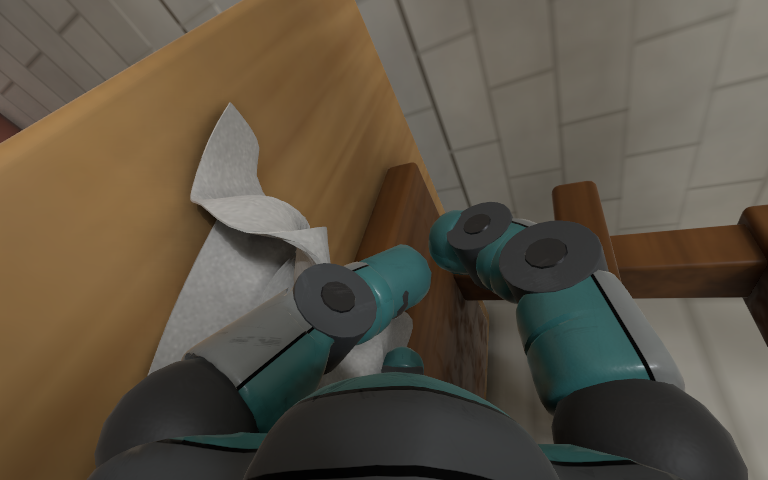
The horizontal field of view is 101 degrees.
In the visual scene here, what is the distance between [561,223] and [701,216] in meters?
0.586

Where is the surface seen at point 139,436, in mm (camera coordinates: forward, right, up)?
(47, -36, -29)

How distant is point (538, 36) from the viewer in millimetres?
354

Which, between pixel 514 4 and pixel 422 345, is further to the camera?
pixel 514 4

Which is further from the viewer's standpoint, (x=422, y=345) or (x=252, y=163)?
(x=422, y=345)

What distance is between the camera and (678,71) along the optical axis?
13.69 inches

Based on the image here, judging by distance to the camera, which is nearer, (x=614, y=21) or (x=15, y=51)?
(x=614, y=21)

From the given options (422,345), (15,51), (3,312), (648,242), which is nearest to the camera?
(3,312)

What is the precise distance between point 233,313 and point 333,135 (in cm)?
13.8

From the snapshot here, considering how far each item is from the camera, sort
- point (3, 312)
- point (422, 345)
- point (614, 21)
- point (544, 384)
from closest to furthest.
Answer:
point (544, 384) → point (3, 312) → point (422, 345) → point (614, 21)

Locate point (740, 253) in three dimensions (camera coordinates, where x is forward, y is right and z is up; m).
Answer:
(0.236, 0.265, -0.010)

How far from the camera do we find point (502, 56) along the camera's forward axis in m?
0.377

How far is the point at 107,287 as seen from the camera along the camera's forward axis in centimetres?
10.3

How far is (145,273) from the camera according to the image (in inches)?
4.45

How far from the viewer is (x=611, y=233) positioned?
0.540 m

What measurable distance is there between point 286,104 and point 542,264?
0.168m

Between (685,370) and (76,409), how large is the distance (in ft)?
2.140

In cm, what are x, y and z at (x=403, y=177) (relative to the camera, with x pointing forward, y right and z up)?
(26.7, 1.6, 5.3)

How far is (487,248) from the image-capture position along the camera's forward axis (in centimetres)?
9.0

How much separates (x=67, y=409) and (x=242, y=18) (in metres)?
0.179

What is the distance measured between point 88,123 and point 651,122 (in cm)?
52.8

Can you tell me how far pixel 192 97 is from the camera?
13.5 centimetres

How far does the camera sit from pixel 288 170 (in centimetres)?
18.1
